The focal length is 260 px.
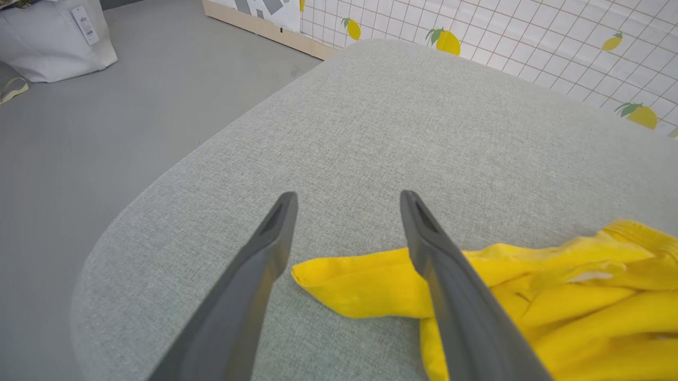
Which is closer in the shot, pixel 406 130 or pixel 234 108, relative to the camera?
pixel 406 130

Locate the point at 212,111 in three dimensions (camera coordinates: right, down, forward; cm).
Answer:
(-38.9, -20.9, 78.7)

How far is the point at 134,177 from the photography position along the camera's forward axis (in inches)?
24.02

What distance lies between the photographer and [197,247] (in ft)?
0.536

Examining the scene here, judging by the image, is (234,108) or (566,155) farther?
(234,108)

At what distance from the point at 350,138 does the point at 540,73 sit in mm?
801

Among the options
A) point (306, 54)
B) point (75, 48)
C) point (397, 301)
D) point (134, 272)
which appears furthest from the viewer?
point (306, 54)

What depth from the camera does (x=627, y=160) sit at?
24.3cm

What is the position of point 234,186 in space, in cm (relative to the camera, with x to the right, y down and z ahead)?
(-7.9, 0.5, 19.5)

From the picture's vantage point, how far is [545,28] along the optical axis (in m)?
0.656

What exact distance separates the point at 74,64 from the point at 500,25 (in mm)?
1291

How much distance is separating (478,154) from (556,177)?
0.067 m

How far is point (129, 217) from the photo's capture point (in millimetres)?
185

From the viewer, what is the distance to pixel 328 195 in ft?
0.617

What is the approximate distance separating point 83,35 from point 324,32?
30.02 inches

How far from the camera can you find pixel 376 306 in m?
0.133

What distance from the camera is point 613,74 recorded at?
2.114ft

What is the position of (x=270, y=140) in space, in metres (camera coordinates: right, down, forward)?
(-0.061, -0.036, 0.231)

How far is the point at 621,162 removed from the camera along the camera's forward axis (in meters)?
0.239

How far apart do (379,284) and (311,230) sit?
0.190 ft

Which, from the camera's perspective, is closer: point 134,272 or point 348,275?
point 348,275

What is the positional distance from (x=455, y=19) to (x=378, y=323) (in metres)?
0.875

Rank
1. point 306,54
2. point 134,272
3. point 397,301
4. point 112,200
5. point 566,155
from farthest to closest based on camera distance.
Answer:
point 306,54 → point 112,200 → point 566,155 → point 134,272 → point 397,301
